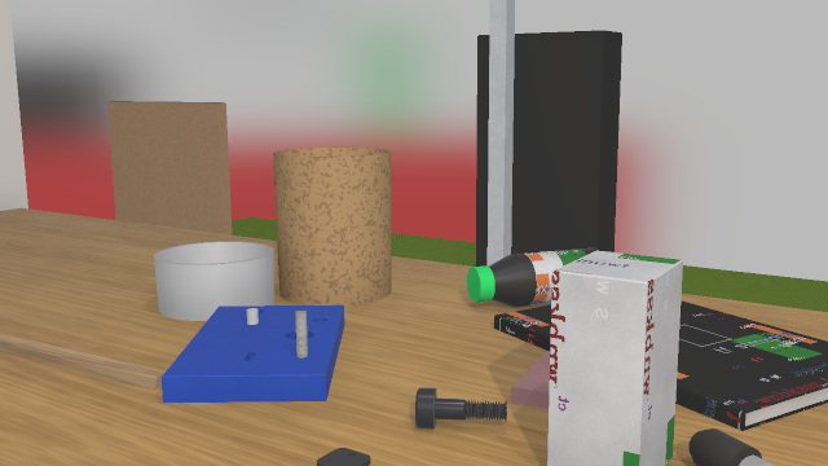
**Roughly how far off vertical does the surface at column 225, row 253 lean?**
1°

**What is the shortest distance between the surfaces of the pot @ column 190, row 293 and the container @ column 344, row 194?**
0.7 cm

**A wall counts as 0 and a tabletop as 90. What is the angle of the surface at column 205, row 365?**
90°

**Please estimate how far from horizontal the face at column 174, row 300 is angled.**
88°

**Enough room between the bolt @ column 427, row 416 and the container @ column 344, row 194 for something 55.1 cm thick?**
no

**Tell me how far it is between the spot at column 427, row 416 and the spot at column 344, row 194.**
29.2 cm

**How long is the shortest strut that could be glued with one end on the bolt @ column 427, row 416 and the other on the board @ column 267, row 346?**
6.4 cm

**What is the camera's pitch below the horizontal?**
10°

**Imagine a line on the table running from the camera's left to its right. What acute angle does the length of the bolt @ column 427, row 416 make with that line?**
7°

